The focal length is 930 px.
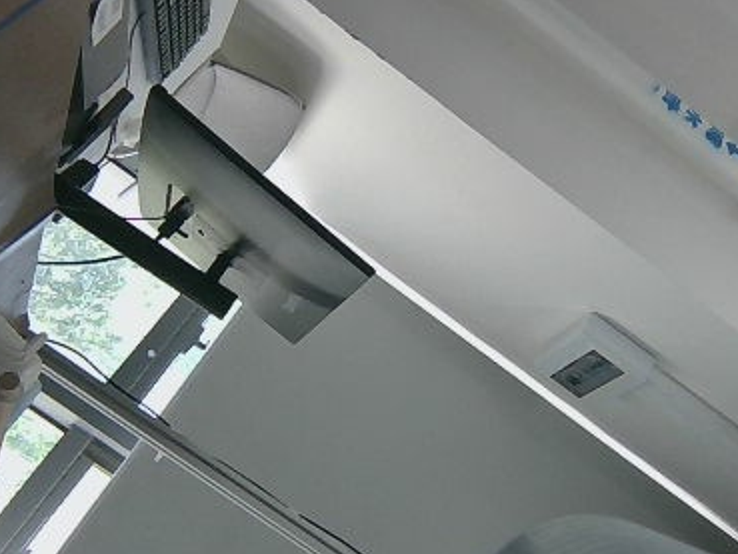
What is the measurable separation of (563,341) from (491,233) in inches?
16.08

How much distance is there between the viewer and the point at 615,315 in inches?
104.12

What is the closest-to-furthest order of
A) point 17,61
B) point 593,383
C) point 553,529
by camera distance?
point 553,529, point 17,61, point 593,383

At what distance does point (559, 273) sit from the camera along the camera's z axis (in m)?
2.627

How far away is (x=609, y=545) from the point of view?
202 millimetres

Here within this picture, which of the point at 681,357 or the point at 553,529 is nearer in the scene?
the point at 553,529

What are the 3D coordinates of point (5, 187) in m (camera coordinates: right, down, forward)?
(-0.352, -0.087, 0.918)

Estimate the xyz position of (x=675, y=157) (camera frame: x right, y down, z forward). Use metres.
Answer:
(0.853, -0.335, 2.566)

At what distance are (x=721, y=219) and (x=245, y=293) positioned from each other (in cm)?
166.0

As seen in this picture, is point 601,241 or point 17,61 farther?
point 601,241

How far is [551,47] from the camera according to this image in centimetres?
249.5

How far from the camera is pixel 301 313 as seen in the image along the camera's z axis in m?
1.290

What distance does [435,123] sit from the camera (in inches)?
96.45

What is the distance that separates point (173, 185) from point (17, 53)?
1.477ft

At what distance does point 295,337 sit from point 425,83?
46.85 inches

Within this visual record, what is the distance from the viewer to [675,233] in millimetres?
2480

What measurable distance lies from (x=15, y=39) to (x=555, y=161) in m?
1.879

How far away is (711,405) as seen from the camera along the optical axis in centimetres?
272.6

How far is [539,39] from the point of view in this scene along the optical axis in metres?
2.489

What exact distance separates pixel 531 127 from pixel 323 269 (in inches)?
58.58

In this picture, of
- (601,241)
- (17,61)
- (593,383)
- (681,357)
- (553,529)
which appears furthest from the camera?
(593,383)

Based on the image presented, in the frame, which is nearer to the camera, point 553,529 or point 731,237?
point 553,529

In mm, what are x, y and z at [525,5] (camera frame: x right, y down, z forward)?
(410, -714, 2438)
